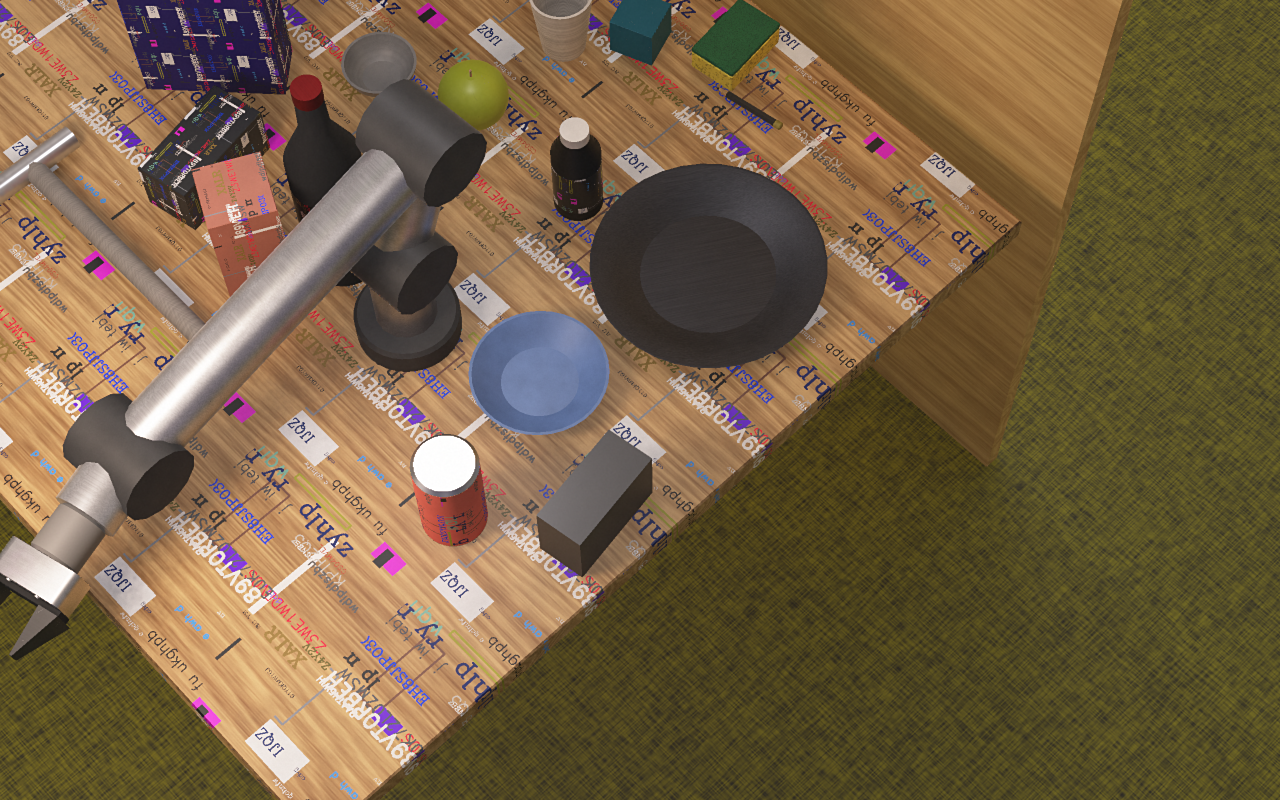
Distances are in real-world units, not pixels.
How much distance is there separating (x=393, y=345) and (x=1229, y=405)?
1.278 meters

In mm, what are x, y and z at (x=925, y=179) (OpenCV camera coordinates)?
(304, -235, 2429)

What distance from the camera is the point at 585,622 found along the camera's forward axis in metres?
2.910

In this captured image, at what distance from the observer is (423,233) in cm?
217.0

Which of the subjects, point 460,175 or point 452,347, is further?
point 452,347

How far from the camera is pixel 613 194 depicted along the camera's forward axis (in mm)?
2424

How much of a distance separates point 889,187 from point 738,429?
0.332 m

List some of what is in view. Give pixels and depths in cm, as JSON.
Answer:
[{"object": "block", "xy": [595, 503], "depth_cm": 217.2}, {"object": "bottle", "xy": [576, 171], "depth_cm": 232.6}]

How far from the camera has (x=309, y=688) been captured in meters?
2.169

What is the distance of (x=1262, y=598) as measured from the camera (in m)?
2.918

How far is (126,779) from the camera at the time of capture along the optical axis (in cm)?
281.9

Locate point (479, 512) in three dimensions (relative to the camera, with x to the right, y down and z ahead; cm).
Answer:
(-15.5, 10.8, 220.0)

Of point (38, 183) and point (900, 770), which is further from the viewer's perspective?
point (900, 770)

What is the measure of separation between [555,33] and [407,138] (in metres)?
0.416

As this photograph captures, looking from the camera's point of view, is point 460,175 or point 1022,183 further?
point 1022,183

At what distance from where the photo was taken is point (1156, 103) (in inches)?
128.84

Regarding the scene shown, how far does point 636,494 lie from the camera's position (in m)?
2.217

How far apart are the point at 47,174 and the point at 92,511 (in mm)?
478
